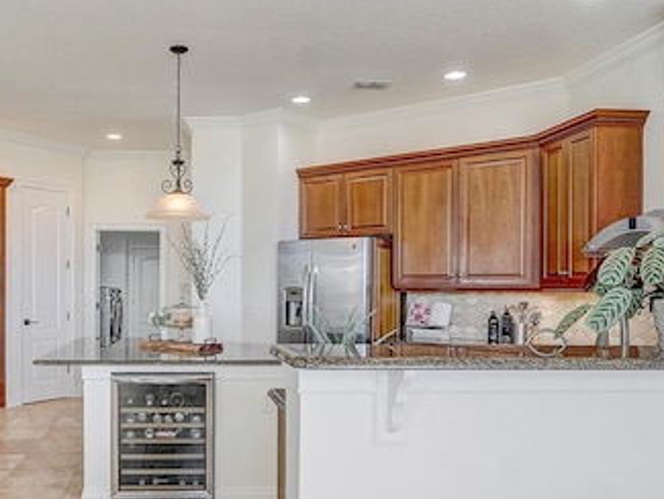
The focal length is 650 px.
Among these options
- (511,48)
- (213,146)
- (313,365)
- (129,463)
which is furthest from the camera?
(213,146)

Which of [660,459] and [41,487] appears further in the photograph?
[41,487]

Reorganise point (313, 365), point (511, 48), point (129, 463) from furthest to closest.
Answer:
1. point (511, 48)
2. point (129, 463)
3. point (313, 365)

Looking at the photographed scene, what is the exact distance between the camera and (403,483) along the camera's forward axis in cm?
190

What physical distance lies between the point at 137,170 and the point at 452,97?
372 centimetres

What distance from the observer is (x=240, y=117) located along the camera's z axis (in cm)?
589

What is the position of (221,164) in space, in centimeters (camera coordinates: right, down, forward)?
(-104, -77, 594)

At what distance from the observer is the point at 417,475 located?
1.92m

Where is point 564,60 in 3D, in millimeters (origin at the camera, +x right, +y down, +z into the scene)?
(1492, -1240, 4800)

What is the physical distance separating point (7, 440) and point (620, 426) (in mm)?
4611

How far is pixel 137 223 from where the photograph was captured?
24.3 ft

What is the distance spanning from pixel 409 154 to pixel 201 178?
1.88 metres

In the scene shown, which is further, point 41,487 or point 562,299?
point 562,299

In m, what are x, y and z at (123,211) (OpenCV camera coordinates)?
(-2.48, -0.45, 7.41)

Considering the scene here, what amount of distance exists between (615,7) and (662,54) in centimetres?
54

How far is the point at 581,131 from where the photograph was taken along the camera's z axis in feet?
14.2

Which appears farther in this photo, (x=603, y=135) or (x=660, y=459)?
(x=603, y=135)

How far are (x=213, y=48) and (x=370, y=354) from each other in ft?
9.43

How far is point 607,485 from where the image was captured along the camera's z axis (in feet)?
6.76

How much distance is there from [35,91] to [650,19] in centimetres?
416

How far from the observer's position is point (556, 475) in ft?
6.65

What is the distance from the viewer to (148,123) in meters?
6.10

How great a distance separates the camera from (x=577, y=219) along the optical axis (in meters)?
4.33
